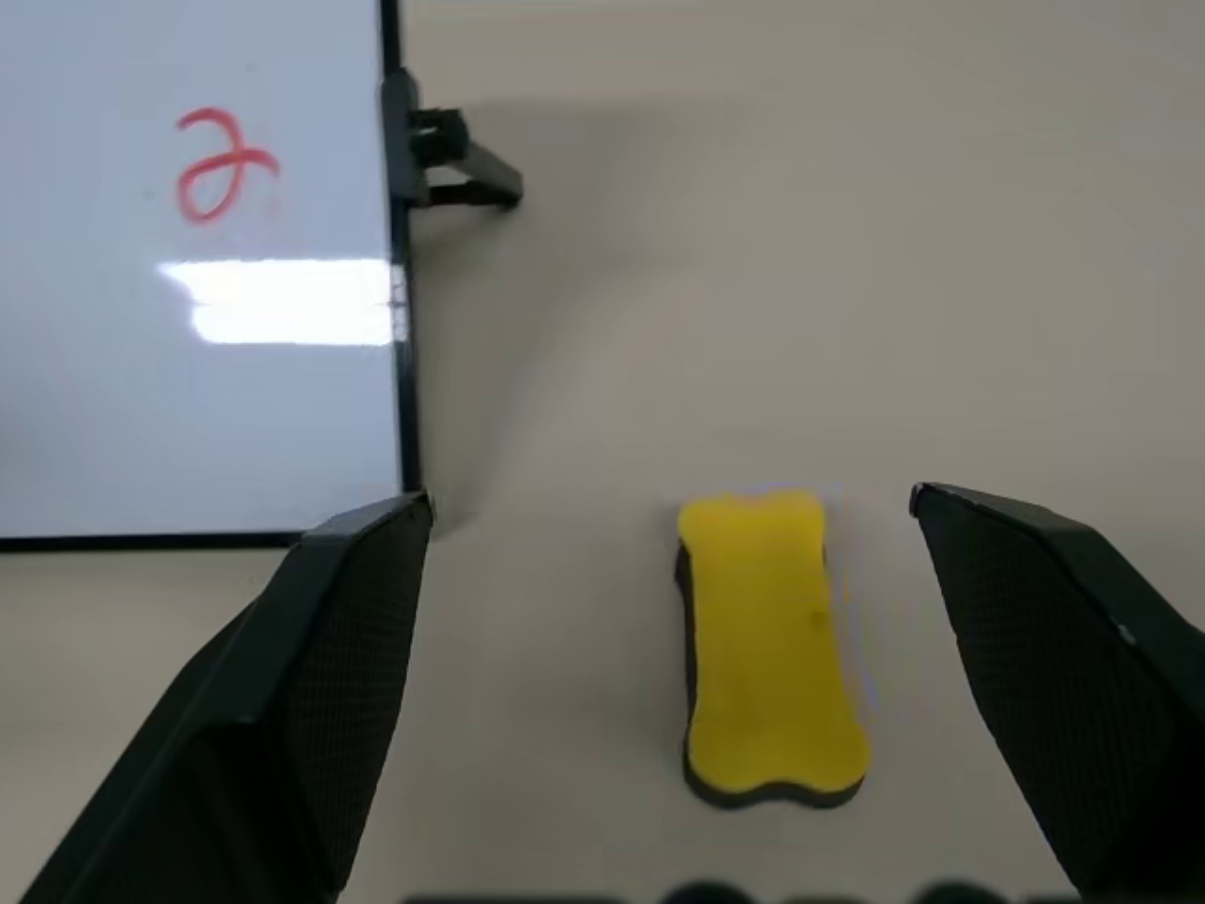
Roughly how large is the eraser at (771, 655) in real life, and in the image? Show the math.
Physical span: about 7.2 cm
Endpoints: (764, 495), (778, 800)
Span in pixels = sqrt((778 - 764)^2 + (800 - 495)^2) = 305 px
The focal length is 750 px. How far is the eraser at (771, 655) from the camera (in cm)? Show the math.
Depth = focal length * physical span / span in pixels = 750 * 7.2 / 305 = 17.7 cm
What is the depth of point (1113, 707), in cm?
6.5
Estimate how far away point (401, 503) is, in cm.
9.7
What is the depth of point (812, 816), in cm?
16.2
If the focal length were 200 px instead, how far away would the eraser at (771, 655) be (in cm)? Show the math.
Depth = focal length * physical span / span in pixels = 200 * 7.2 / 305 = 4.7 cm
